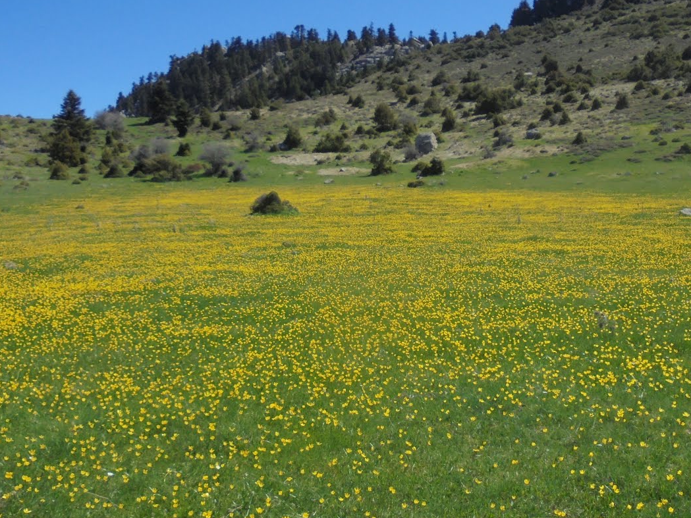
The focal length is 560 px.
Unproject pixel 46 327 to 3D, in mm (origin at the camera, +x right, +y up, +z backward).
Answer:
(-9250, -2160, -17481)

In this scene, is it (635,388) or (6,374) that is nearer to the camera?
(635,388)

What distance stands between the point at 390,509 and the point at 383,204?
43216mm

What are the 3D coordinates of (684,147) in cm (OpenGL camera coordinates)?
(3860, 1266, -6313)

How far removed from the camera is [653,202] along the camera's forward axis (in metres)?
44.0

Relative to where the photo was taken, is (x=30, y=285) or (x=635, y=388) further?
(x=30, y=285)

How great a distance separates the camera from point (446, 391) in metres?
12.0

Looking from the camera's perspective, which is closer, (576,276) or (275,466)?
(275,466)

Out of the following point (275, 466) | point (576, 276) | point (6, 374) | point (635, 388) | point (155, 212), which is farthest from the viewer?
point (155, 212)

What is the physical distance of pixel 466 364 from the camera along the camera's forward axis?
13385 mm

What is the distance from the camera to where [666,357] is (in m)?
13.2

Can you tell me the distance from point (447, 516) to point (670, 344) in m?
9.54

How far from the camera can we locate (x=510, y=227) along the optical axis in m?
35.7

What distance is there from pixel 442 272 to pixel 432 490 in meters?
15.8

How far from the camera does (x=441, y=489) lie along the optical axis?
8.39 m

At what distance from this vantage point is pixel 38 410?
38.2ft

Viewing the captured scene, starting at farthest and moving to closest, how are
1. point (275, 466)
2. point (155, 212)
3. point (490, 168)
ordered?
point (490, 168) > point (155, 212) > point (275, 466)

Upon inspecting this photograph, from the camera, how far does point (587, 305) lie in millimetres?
17834

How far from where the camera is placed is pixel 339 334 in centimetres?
1609

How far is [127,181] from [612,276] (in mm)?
63934

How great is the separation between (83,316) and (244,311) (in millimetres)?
5267

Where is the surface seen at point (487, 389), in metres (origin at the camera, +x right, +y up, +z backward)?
(3.12, -2.89, -11.91)

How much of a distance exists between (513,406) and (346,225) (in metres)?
28.6
